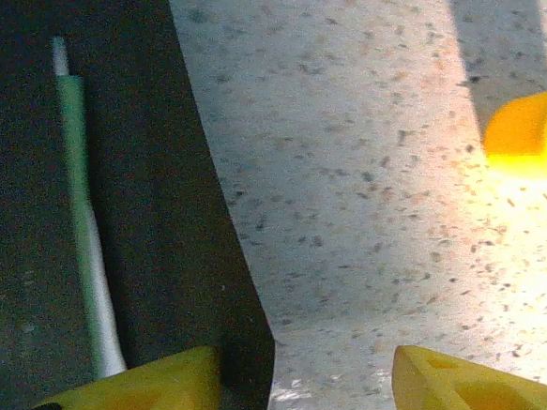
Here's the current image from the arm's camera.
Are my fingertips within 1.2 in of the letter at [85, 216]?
no
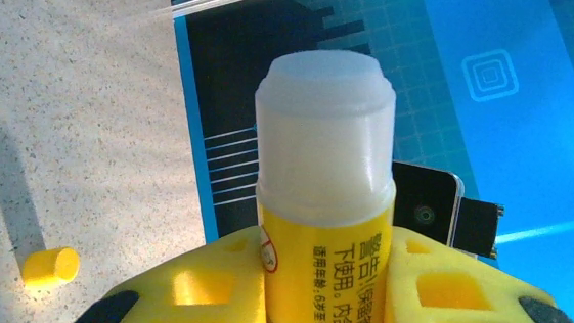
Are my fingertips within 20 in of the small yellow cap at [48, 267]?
yes
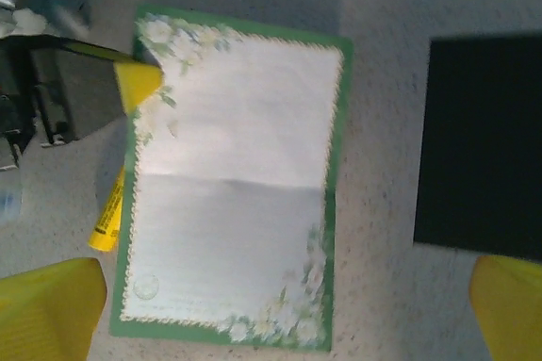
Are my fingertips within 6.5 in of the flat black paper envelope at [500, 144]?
no
